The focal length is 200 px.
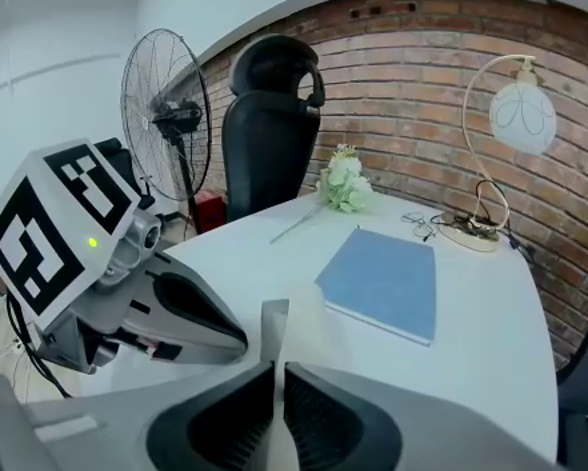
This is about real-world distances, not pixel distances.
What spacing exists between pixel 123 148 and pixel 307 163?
8.028ft

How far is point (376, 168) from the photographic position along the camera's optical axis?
26.96 inches

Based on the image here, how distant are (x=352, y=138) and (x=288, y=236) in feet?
1.754

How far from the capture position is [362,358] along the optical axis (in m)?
0.164

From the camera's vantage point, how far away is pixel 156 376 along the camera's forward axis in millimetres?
138

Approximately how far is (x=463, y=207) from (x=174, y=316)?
2.425 ft

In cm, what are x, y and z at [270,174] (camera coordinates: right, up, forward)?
(-6.1, 16.1, 52.5)

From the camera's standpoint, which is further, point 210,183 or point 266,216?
point 210,183

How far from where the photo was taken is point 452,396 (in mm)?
119

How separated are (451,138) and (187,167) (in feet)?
3.650

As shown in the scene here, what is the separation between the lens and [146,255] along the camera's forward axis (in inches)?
5.08

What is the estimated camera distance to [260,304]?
0.742 feet

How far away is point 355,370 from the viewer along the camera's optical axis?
15.3cm

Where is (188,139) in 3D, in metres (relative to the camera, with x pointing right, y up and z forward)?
(-0.510, 0.488, 0.907)

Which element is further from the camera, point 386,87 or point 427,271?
point 386,87

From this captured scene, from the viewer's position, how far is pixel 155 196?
2.297 m

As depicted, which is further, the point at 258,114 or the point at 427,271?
the point at 258,114

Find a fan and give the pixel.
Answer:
[160,94]
